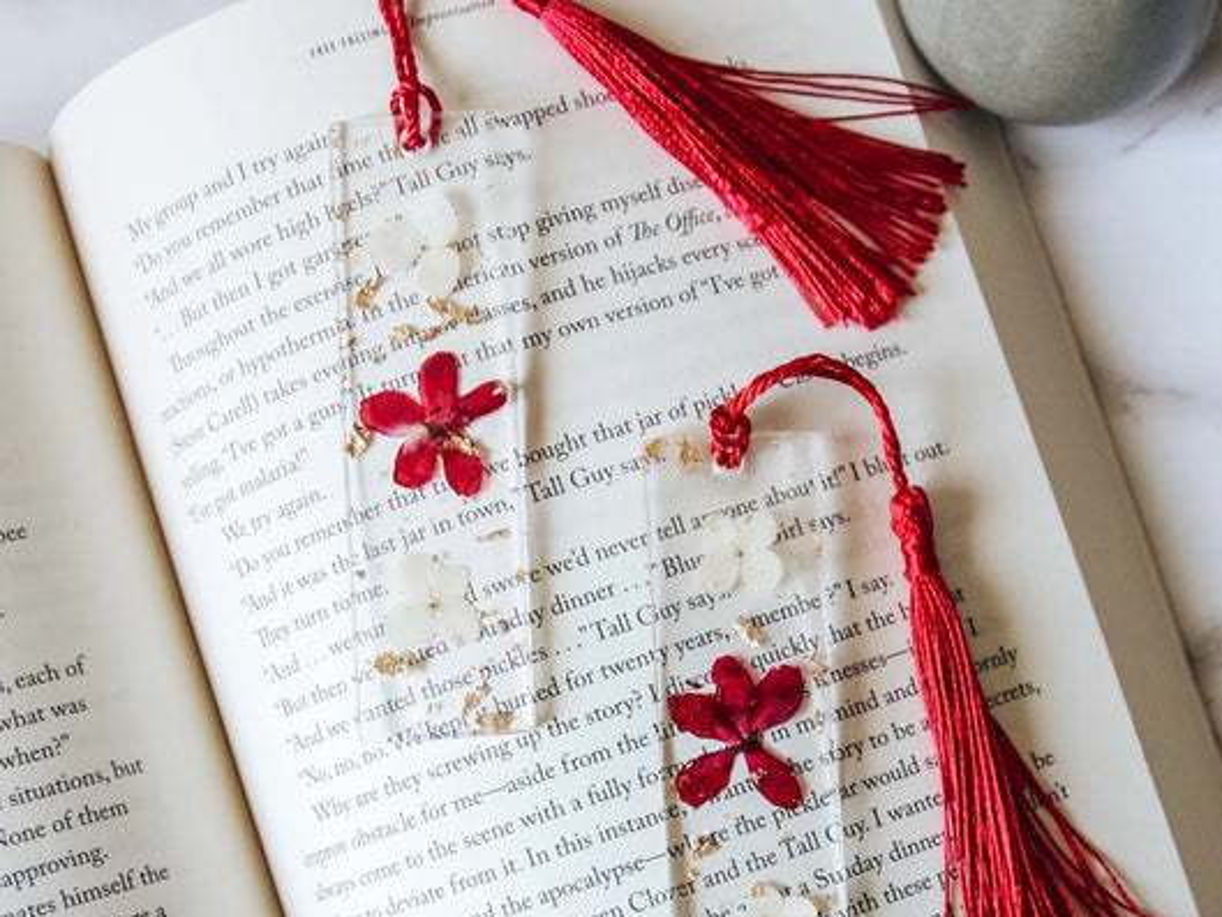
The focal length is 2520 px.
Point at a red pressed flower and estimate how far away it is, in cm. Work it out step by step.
Pixel: (740, 731)
Edges: (712, 798), (747, 668)
Apparent size = √((747 − 712)² + (798 − 668)²) = 135 px
Physical size ≈ 2.1 cm
Depth = focal length × physical size ÷ apparent size = 2520 × 2.1 ÷ 135 = 39.2 cm
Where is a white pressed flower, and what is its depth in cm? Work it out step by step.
Pixel: (419, 245)
Edges: (416, 287), (430, 190)
Apparent size = √((430 − 416)² + (287 − 190)²) = 98 px
Physical size ≈ 1.5 cm
Depth = focal length × physical size ÷ apparent size = 2520 × 1.5 ÷ 98 = 38.6 cm
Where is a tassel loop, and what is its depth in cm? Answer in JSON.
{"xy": [994, 807], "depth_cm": 38.2}
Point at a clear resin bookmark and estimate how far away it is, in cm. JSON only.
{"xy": [754, 744], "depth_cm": 38.8}
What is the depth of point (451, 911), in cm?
39.2
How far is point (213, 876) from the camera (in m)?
0.404
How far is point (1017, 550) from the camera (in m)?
0.393
